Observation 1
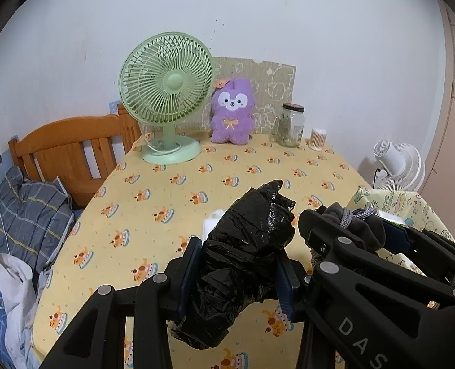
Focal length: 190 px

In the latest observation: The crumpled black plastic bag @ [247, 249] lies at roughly 9.2 centimeters from the camera.
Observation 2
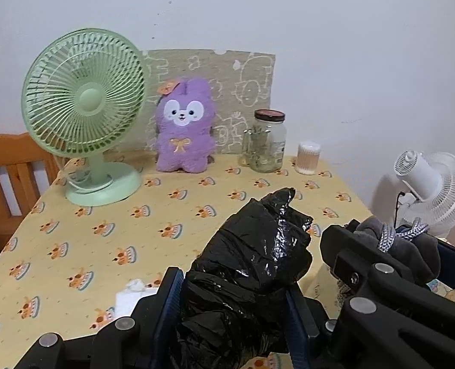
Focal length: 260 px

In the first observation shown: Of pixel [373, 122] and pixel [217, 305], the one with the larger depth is pixel [373, 122].
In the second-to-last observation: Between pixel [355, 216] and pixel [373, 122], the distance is 86.1 centimeters.
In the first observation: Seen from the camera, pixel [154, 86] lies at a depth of 32.0 centimeters.
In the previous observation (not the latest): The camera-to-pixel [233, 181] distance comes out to 41.3 centimeters.
